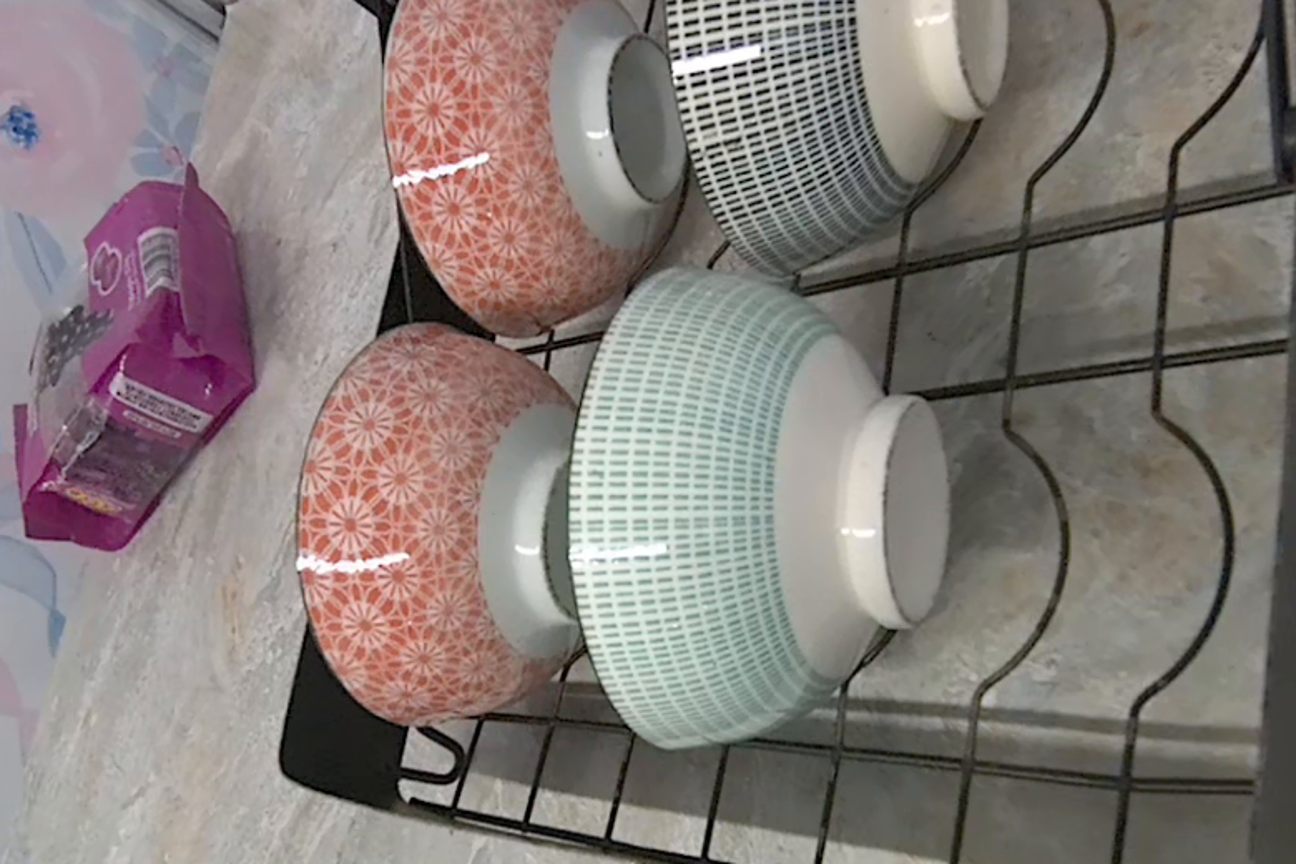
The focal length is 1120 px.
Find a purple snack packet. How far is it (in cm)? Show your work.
Pixel: (142, 373)
Edges: (54, 539), (220, 213)
Size in pixels = √((220 − 54)² + (539 − 213)²) = 366 px
True size ≈ 19.6 cm
Depth = focal length × true size ÷ size in pixels = 1120 × 19.6 ÷ 366 = 60.0 cm
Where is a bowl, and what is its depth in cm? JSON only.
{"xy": [530, 102], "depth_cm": 33.5}
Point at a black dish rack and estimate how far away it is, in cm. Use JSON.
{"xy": [984, 808], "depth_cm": 28.3}
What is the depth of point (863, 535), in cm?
24.5
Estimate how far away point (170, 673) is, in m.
0.591
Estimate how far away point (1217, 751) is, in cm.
25.5
